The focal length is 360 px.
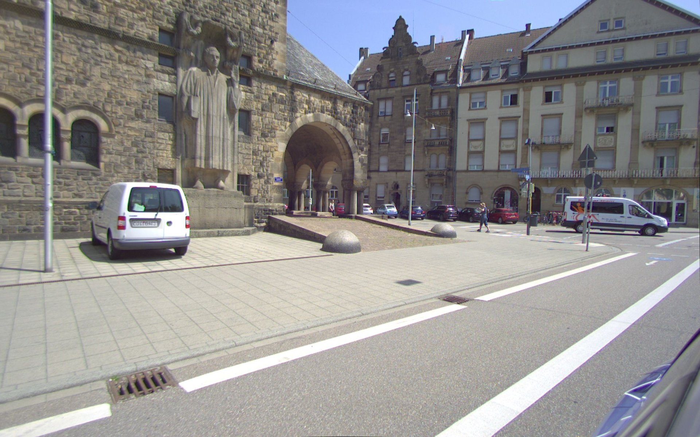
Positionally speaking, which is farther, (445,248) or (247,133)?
(247,133)

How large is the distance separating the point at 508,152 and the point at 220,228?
3722 centimetres

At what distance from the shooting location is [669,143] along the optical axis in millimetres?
35441

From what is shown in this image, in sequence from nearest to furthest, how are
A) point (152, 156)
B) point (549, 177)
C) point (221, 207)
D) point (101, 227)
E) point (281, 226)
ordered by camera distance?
1. point (101, 227)
2. point (152, 156)
3. point (221, 207)
4. point (281, 226)
5. point (549, 177)

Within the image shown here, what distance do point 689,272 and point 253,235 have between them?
13.4 metres

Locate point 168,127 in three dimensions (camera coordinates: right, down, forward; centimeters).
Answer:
(-659, -313, 1353)

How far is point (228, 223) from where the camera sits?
1459 centimetres

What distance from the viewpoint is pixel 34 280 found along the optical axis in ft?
21.1

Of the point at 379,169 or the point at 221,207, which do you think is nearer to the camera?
the point at 221,207

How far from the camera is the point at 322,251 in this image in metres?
11.2

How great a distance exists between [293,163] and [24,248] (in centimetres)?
1602

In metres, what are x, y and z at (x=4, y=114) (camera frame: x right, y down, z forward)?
(-10.31, -2.89, 10.95)

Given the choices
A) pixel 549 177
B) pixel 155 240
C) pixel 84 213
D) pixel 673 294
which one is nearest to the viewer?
pixel 673 294

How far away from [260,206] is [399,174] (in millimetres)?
33083

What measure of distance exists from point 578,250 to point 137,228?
14.2m

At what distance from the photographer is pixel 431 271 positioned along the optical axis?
869 cm

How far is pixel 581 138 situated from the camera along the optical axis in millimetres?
38509

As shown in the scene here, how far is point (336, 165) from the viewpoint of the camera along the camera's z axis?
2239 cm

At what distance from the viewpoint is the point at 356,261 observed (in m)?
9.65

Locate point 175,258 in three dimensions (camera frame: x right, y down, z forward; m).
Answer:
(-4.28, 1.06, 9.10)

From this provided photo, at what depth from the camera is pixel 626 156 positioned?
3694 centimetres

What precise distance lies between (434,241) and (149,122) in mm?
11572

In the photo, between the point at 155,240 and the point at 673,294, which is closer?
the point at 673,294
